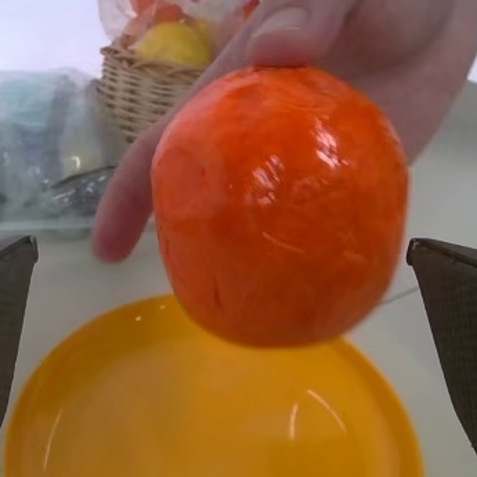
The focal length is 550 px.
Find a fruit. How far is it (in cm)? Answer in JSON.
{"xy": [279, 167], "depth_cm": 9.5}
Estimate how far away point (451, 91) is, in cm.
17.7
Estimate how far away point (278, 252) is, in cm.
9.9
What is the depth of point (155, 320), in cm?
33.6
